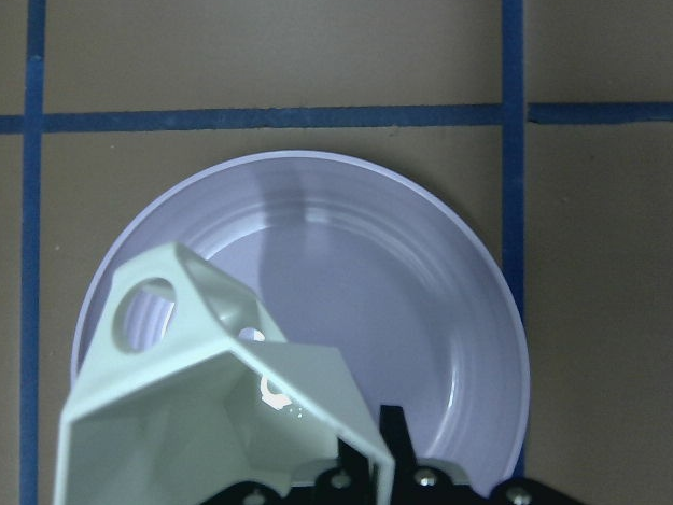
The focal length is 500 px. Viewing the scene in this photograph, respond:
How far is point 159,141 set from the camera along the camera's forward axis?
0.250 meters

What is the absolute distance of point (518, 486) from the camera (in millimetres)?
107

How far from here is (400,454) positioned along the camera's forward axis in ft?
0.416

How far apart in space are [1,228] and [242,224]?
5.08 inches

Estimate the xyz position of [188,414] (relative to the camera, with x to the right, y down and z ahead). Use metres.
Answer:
(-0.051, 0.056, 0.174)

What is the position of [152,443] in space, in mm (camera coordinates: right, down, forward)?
(-59, 61, 161)

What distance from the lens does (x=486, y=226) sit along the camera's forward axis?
0.235 m

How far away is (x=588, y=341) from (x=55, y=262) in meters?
0.264

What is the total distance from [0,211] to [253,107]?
142mm

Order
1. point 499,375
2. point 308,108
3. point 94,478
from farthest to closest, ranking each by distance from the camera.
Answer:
point 308,108 → point 499,375 → point 94,478

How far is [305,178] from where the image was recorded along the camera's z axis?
229mm

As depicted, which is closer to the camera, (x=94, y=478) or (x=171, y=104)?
(x=94, y=478)

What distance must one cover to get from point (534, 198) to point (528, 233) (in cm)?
1.6

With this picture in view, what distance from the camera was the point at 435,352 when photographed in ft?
0.754

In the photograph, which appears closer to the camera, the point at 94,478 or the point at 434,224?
the point at 94,478

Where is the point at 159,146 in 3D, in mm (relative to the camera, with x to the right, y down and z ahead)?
(-88, -53, 249)

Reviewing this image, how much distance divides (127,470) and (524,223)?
190 mm

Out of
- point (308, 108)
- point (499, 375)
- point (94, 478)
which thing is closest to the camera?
point (94, 478)

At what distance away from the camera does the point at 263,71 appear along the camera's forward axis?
0.245 m

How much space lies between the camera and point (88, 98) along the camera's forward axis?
25.3 centimetres

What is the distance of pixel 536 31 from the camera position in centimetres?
23.4

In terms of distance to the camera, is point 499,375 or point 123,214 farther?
point 123,214

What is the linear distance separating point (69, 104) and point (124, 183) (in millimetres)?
50
